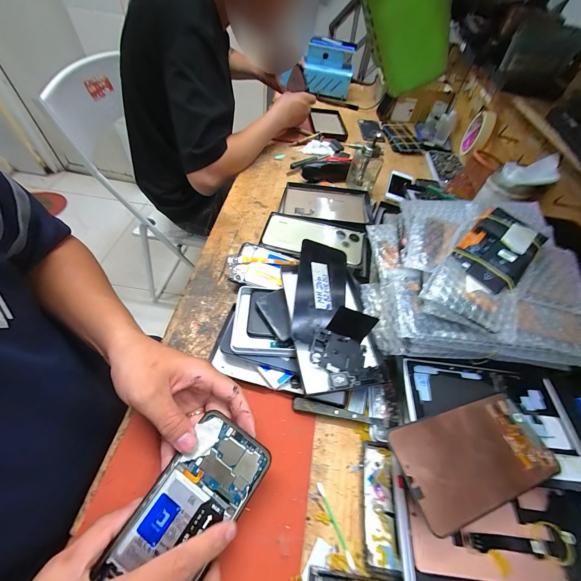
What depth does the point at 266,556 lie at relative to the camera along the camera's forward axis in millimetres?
241

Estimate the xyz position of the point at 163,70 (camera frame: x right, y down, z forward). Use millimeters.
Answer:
(-231, -400, 476)

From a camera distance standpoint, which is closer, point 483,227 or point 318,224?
point 483,227

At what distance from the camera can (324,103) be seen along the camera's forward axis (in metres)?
0.877

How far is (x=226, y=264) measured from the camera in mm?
434

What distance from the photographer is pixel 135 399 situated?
0.227m

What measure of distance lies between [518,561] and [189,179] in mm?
699

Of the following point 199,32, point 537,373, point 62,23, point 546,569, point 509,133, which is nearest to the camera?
point 546,569

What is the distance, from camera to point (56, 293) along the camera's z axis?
29.1 centimetres

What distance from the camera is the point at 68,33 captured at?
102.1cm

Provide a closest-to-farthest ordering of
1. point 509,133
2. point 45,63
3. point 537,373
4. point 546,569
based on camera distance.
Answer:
point 546,569, point 537,373, point 509,133, point 45,63

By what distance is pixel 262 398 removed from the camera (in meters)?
0.315

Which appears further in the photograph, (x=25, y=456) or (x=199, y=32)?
(x=199, y=32)

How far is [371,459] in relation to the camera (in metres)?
0.293

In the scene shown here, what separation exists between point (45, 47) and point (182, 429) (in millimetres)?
1671

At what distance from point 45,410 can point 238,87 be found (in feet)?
2.903

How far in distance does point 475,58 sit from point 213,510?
3.028 feet

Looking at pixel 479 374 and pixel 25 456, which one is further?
pixel 479 374

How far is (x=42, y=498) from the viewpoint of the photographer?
0.249 metres

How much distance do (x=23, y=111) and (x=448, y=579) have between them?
6.851ft

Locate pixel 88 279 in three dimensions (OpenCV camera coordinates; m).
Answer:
(-0.242, -0.014, 0.313)

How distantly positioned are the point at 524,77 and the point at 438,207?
1.121 ft

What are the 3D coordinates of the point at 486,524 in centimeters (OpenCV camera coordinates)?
(17.3, 20.6, 23.0)
